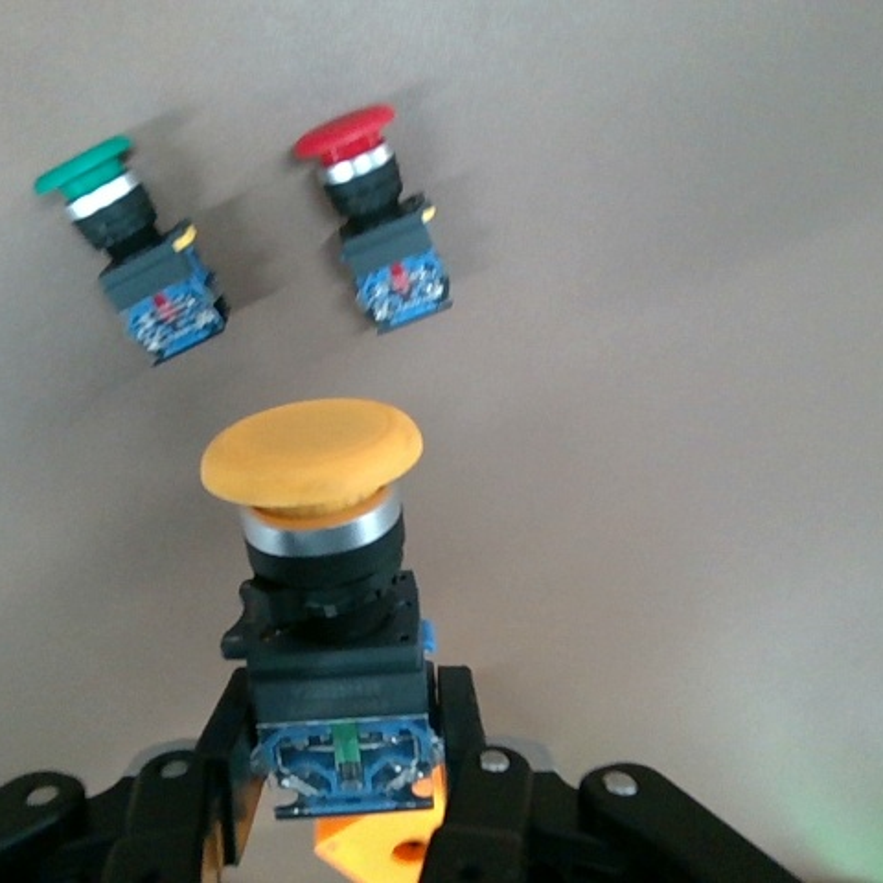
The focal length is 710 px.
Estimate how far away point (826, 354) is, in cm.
33.8
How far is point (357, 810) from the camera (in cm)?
14.3
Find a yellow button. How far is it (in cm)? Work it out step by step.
Location: (302, 458)
Edges: (201, 476), (422, 439)
Size in the image = sqrt((422 - 201)^2 + (476 - 439)^2) = 224 px
True size: about 4.0 cm
Distance from the camera = focal length * true size / size in the image = 710 * 4.0 / 224 = 12.7 cm
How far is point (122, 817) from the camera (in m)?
0.112
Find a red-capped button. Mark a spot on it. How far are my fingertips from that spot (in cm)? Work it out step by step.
Where the fingertips would meet: at (351, 703), depth: about 16.4 cm
Red-capped button: at (346, 137), depth: about 24.7 cm
Forward = object depth - fingertip depth = 24.7 - 16.4 = 8.3 cm
Right of the fingertips: about -0.7 cm
Down from the fingertips: about -16.7 cm
Total distance = sqrt(forward^2 + right^2 + down^2) = sqrt(8.3^2 + (-0.7)^2 + (-16.7)^2) = 18.7 cm
